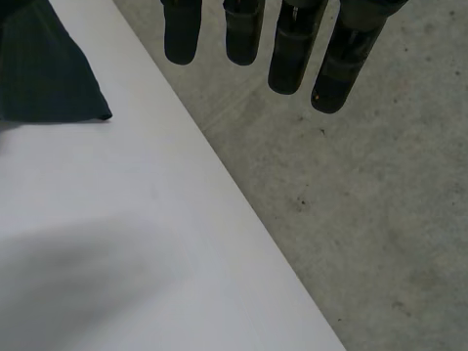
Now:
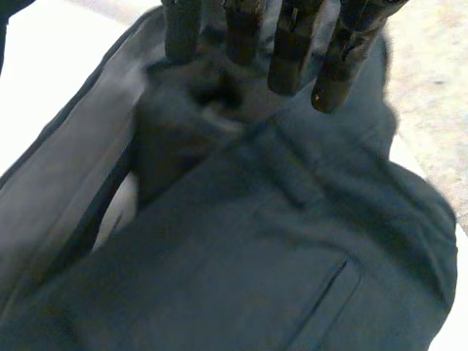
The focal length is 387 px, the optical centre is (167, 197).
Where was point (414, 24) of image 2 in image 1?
out of view
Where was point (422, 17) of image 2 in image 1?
out of view
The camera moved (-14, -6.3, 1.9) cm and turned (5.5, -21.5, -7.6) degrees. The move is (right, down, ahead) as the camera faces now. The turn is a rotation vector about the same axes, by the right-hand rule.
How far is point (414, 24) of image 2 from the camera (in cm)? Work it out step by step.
Same point in image 1: out of view, so can't triangulate
Depth ≈ 70.0 cm
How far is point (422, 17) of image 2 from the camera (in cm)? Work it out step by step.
Same point in image 1: out of view, so can't triangulate
Depth ≈ 69.0 cm
